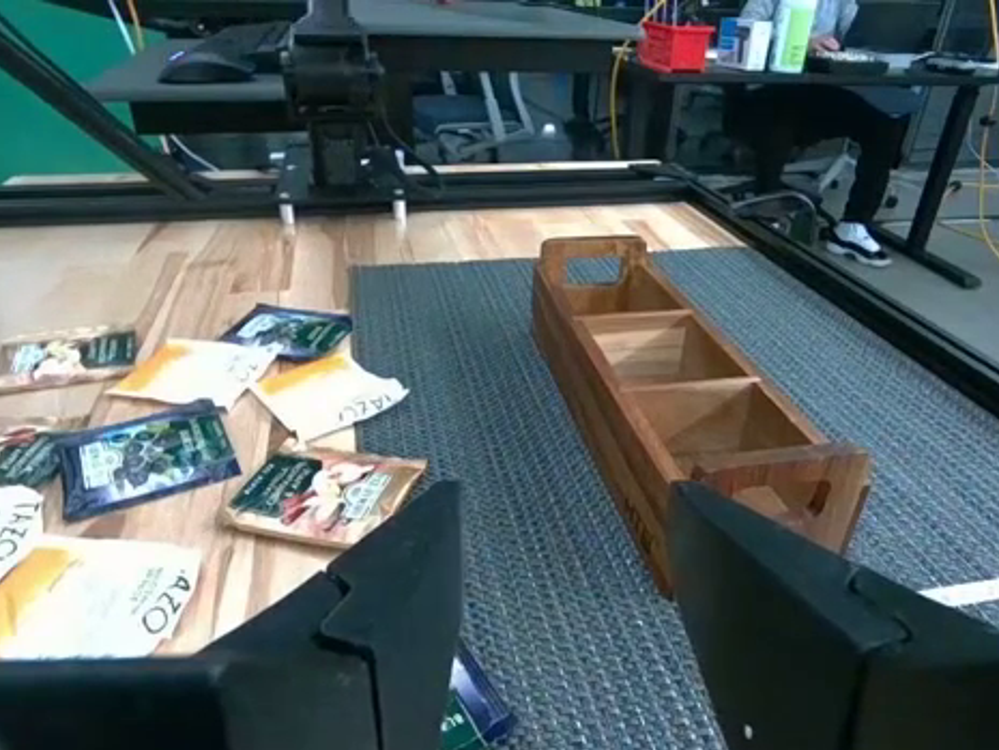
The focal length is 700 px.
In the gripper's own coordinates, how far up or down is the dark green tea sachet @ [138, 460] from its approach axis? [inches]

down: 3.8

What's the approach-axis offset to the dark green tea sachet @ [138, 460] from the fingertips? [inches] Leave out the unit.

8.3

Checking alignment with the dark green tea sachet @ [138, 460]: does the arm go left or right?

left

